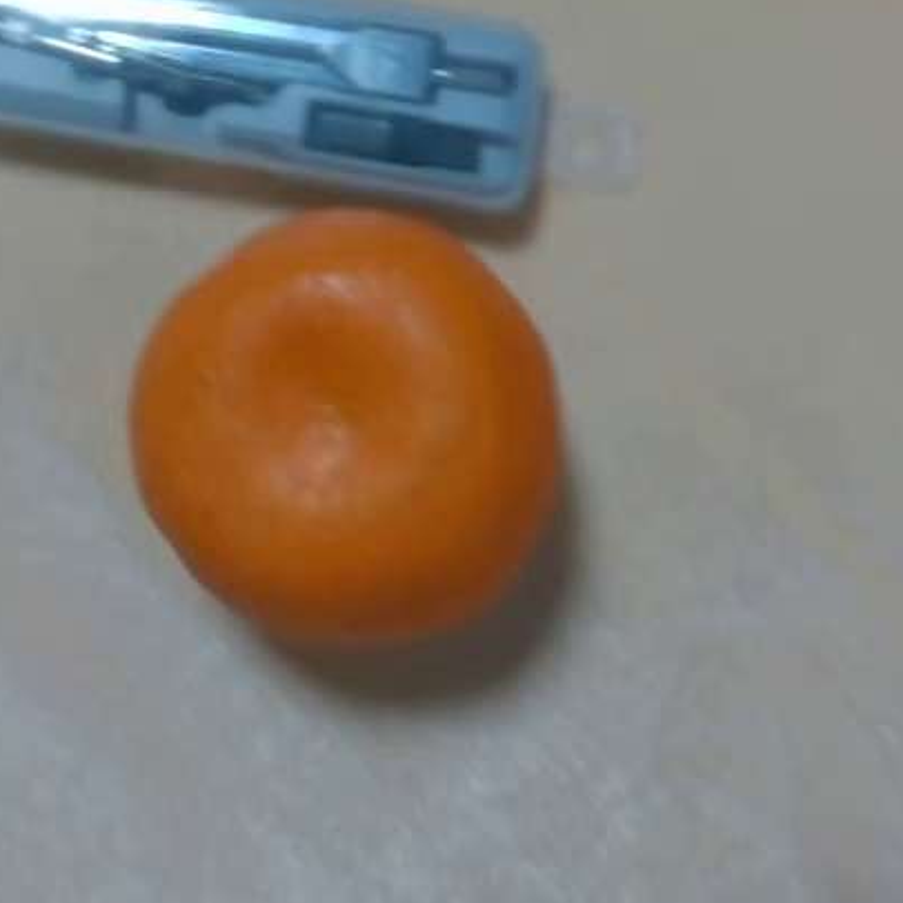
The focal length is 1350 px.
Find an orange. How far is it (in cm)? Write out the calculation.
Position in the image: (343, 417)
Endpoints: (219, 266), (487, 604)
Span in the image = √((487 − 219)² + (604 − 266)²) = 431 px
Real span ≈ 7.1 cm
Distance from the camera = focal length × real span ÷ span in the image = 1350 × 7.1 ÷ 431 = 22.2 cm
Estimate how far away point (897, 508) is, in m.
0.273
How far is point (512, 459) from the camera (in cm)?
21.4
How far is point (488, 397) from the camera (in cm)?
21.1
